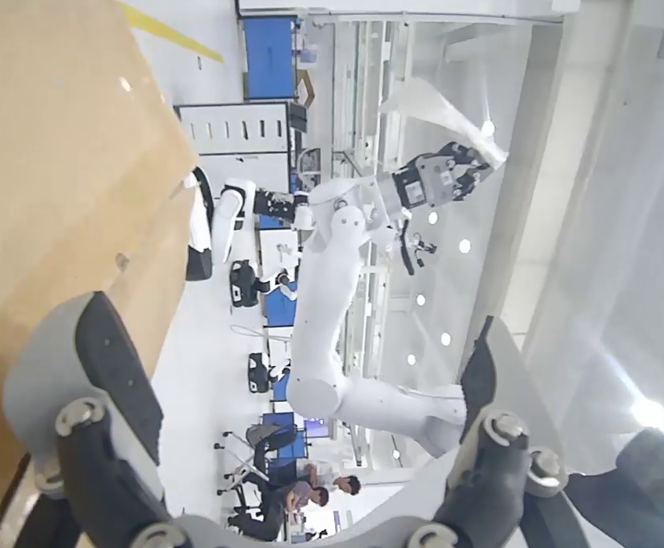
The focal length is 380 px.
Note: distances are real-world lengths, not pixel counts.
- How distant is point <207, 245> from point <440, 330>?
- Just about 721 cm.
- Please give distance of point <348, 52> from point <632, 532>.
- Somewhere around 823 cm.
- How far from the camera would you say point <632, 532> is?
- That's 43 cm.
